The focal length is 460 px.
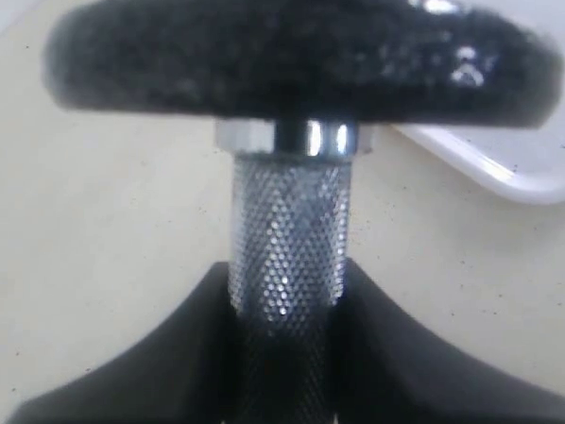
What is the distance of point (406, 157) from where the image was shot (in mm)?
214

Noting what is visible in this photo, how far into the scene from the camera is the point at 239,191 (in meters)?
0.09

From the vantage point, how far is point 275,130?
0.262ft

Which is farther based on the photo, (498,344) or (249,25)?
(498,344)

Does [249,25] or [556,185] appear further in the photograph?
[556,185]

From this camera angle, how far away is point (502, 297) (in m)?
0.18

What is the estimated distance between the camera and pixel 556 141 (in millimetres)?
194

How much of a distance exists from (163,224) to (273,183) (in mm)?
160

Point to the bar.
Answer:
(287, 238)

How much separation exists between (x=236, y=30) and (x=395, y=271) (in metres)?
0.15

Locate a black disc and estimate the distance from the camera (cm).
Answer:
(299, 58), 6.0 cm

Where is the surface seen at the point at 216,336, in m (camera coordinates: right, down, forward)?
(-0.012, 0.023, 0.087)

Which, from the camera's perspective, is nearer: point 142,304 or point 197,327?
point 197,327

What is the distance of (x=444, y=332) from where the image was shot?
0.18 meters

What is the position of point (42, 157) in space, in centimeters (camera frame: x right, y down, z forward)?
(-14.5, -3.3, 28.1)

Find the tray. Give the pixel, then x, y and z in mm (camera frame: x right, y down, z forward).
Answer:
(506, 162), at (93, -21, 195)

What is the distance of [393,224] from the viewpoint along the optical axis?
0.662 ft

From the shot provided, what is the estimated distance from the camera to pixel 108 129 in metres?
0.28

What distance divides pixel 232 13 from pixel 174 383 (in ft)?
0.17

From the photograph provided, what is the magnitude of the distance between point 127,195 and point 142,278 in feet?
0.16
